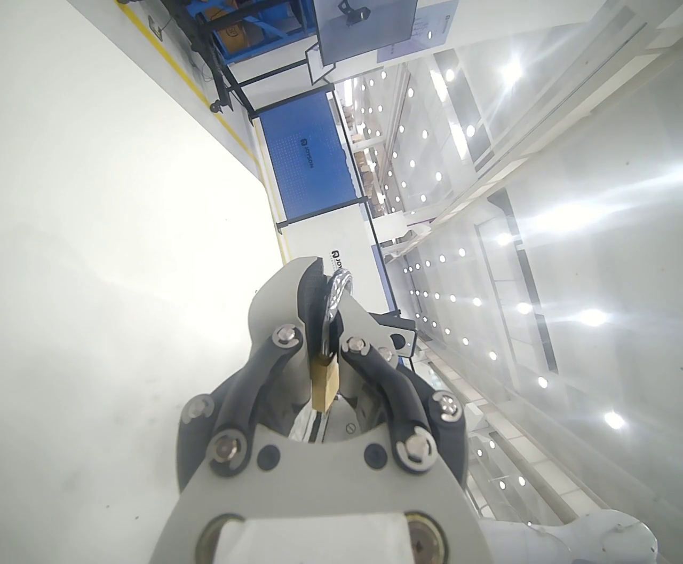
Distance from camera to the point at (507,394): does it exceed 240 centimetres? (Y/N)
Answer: Y
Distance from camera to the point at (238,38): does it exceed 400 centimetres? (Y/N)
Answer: N
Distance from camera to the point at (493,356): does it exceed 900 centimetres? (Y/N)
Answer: N
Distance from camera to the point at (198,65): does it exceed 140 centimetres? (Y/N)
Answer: Y
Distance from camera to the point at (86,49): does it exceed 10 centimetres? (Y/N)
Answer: Y
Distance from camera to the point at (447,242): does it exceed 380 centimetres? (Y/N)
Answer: Y
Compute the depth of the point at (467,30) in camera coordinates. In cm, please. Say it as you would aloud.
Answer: two hundred sixty-two centimetres
